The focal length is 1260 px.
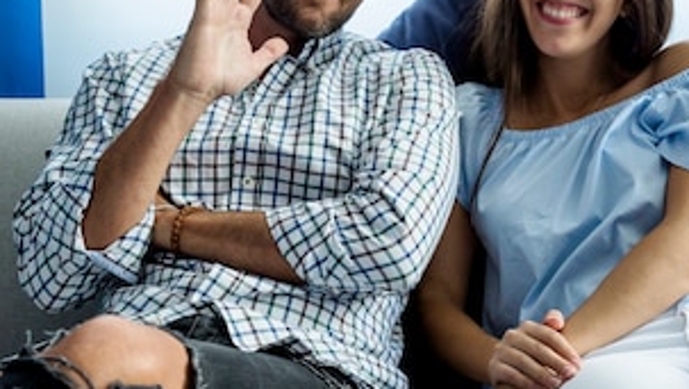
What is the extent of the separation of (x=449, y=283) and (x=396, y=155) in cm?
25

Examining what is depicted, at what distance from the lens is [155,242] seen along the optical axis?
151 cm

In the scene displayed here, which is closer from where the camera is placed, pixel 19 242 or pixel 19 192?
pixel 19 242

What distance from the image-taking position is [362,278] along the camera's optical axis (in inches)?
56.1

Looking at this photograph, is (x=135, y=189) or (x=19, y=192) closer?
(x=135, y=189)

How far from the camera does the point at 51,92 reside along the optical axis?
239 cm

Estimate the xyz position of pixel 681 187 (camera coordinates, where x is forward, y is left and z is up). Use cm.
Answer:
(149, -40, 1)

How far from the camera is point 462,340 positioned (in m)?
1.55

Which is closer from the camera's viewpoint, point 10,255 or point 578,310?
point 578,310

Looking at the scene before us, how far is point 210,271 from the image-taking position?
146 centimetres

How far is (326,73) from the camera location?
1.63 meters

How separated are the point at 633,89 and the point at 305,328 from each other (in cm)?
55

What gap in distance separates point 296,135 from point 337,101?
0.25 ft

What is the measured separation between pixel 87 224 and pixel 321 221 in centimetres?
26

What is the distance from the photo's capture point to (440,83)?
1.61 m

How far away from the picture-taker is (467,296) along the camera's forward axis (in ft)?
5.60

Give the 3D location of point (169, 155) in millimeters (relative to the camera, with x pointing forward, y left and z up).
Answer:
(1376, 186, 42)

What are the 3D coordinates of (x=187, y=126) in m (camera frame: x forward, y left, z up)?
(1.37, 0.17, 0.07)

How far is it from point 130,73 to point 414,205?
1.38ft

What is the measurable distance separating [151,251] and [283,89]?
275mm

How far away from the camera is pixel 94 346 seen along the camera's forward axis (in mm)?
1101
